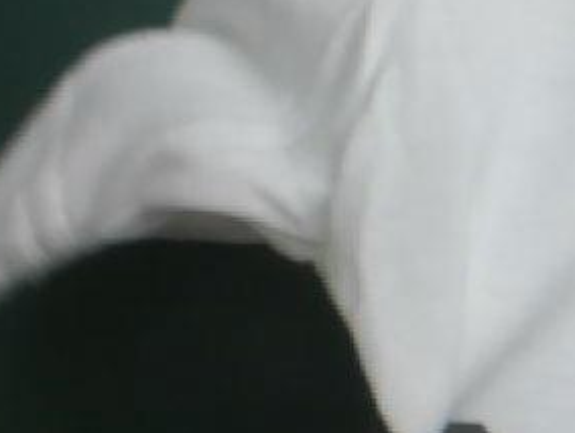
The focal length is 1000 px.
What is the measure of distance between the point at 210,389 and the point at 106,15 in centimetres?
7.6

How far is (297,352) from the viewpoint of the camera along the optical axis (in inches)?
7.59

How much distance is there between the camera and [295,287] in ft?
0.639

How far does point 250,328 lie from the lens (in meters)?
0.194

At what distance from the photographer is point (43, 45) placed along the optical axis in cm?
20.4

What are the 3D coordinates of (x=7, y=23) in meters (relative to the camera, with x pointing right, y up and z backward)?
(-0.053, 0.037, -0.205)

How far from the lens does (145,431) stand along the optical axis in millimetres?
192

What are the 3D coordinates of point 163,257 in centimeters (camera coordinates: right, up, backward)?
(-2.3, -0.8, -19.7)

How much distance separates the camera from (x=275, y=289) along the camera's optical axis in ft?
0.640

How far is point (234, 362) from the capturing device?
7.60 inches

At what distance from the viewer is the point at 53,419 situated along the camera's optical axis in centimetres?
19.3
